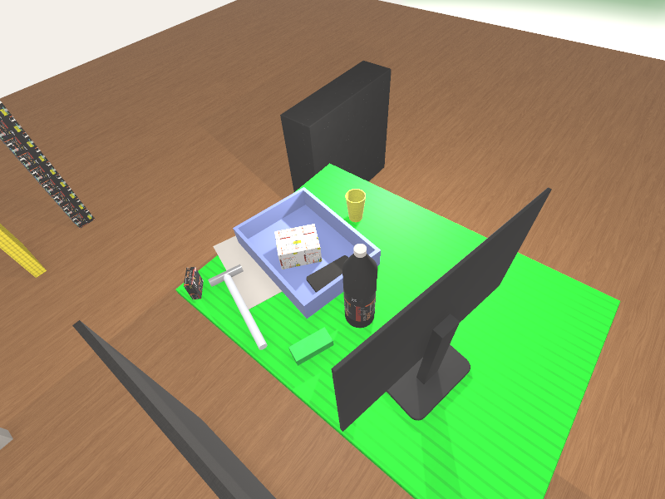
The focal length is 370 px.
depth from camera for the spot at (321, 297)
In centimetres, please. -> Around 106.7cm
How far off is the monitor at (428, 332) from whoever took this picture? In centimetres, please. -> Around 74.2cm
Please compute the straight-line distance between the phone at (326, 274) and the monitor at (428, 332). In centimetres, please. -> Around 49.0cm
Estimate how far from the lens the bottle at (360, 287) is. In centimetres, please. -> Around 89.7cm
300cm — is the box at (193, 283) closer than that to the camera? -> Yes
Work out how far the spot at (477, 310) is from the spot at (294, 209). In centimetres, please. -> Around 71.5cm
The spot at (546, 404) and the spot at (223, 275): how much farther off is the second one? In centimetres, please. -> Around 26.7cm
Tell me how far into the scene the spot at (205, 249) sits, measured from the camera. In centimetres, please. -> Around 241.1cm
